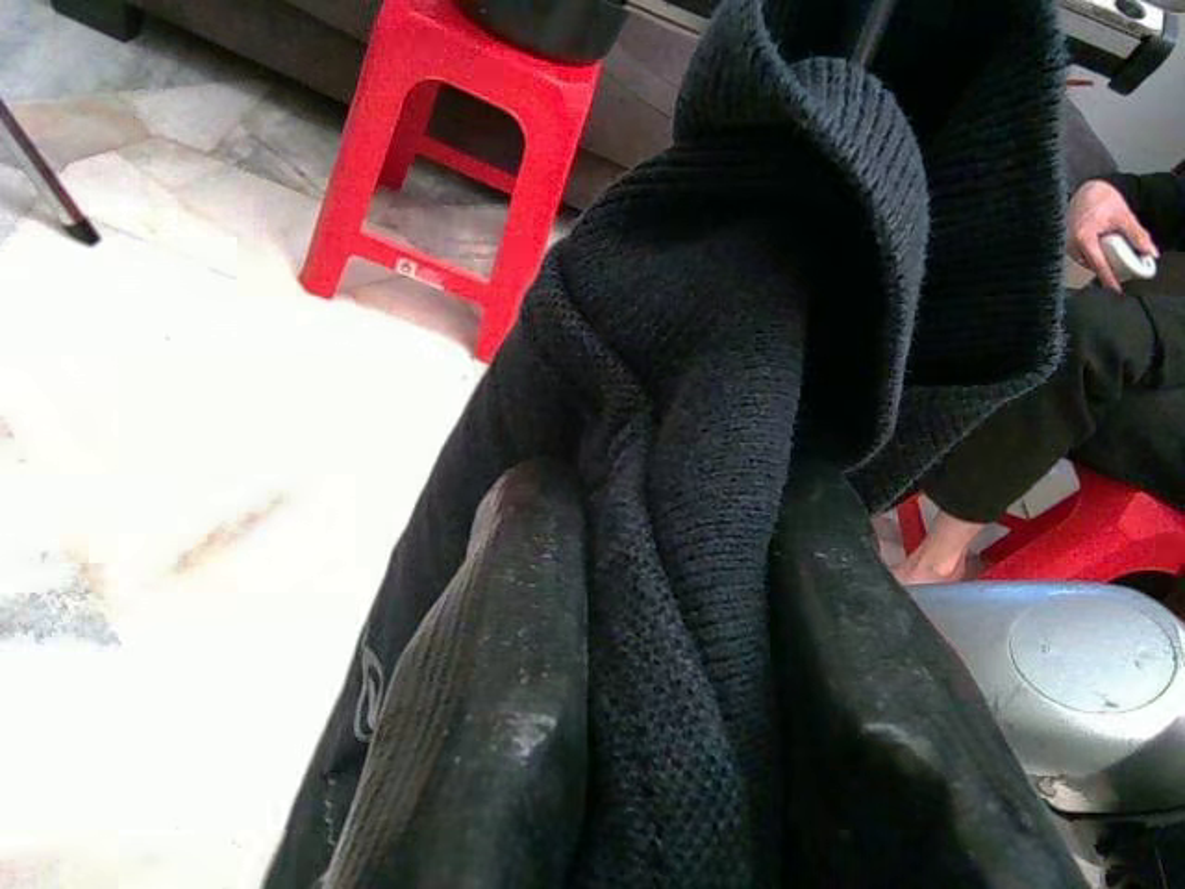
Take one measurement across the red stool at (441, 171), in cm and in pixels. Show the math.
Actual size ≈ 29.5 cm
Endpoints: (343, 140), (556, 209)
Size in pixels = sqrt((556 - 343)^2 + (209 - 140)^2) = 224 px
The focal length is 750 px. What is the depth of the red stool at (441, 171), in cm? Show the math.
Distance from the camera = focal length * actual size / size in pixels = 750 * 29.5 / 224 = 98.8 cm
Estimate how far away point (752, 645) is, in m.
0.063
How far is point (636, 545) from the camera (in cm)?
6.6
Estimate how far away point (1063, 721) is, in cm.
27.8
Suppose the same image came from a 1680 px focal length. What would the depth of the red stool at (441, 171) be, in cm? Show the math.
Distance from the camera = focal length * actual size / size in pixels = 1680 * 29.5 / 224 = 221.2 cm
